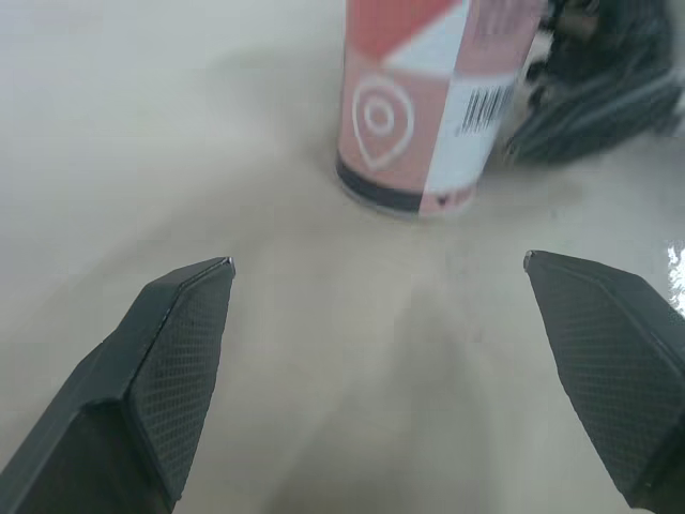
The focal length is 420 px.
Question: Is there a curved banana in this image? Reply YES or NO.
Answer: NO.

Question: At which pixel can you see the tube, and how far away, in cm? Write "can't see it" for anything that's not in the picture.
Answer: (423, 107), 14.0cm

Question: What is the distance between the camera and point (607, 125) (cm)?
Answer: 15.9cm.

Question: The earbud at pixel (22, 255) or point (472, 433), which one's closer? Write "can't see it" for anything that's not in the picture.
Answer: can't see it

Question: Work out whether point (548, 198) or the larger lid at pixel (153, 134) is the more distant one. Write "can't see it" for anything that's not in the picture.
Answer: can't see it

